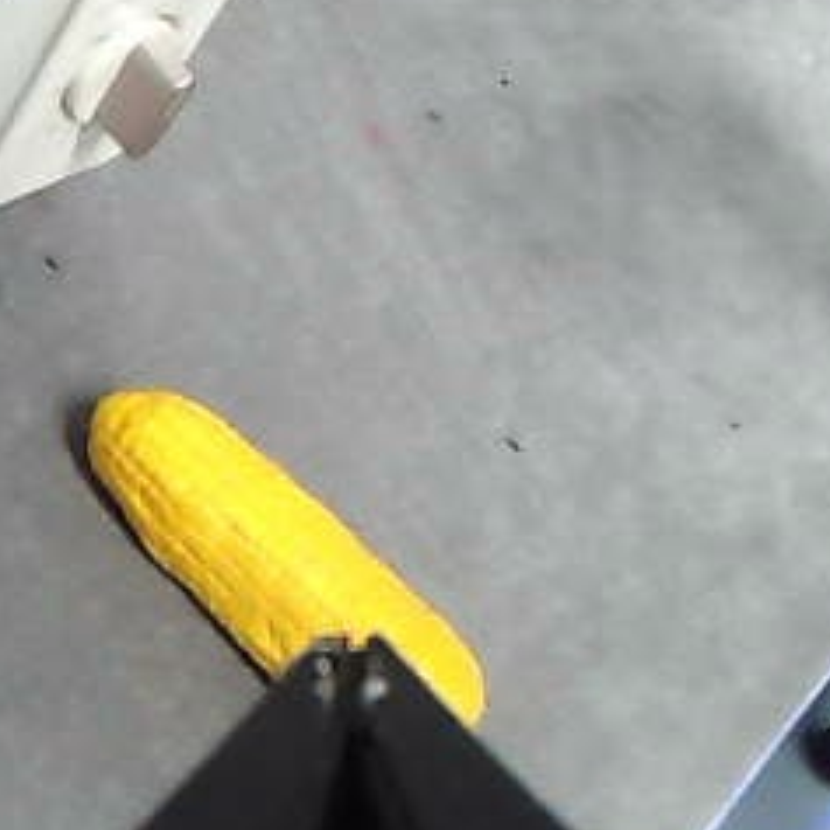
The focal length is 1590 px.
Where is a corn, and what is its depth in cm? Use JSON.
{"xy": [271, 562], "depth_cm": 41.8}
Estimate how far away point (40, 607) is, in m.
0.414
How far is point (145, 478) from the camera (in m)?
0.424
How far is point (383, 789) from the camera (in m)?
0.101
